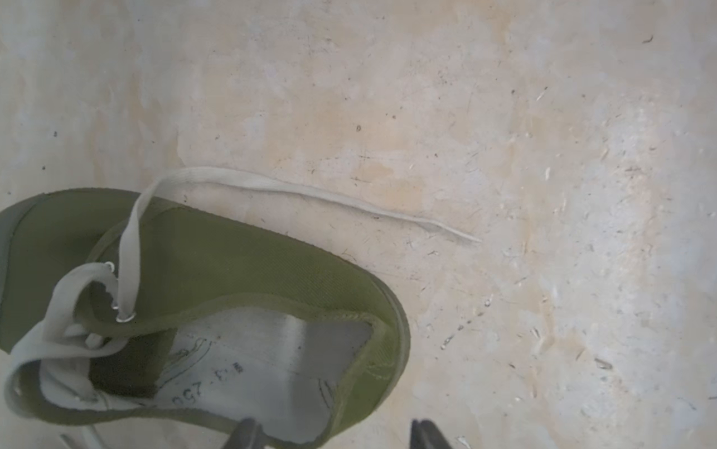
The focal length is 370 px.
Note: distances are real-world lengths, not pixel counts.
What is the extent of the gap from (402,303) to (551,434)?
0.093 meters

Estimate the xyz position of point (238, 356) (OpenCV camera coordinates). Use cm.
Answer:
(-6.8, 7.0, 20.8)

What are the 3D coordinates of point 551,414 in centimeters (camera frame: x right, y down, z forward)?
(9.5, 8.9, 19.9)

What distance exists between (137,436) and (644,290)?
0.290 meters

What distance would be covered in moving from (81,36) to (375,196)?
0.219 m

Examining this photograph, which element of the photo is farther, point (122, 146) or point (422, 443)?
point (122, 146)

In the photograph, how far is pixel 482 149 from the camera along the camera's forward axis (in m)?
0.205

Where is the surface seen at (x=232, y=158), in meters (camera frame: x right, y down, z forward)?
(-0.076, -0.036, 0.218)

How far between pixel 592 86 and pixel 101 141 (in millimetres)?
285

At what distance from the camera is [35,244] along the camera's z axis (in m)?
0.183

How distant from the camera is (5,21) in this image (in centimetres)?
23.6

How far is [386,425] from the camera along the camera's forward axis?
207 millimetres

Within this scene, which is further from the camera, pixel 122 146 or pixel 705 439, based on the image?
pixel 122 146

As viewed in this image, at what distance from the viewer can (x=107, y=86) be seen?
0.746 feet

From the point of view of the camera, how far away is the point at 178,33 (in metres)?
0.223

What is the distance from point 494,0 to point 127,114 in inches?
8.86

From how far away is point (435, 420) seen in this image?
0.672 feet

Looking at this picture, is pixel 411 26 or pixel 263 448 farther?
pixel 411 26

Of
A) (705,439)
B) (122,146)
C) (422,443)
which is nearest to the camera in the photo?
(422,443)

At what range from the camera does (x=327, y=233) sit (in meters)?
0.212

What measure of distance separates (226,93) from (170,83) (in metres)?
0.039

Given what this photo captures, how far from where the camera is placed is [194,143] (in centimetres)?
22.1

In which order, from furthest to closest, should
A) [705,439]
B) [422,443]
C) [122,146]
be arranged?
[122,146]
[705,439]
[422,443]
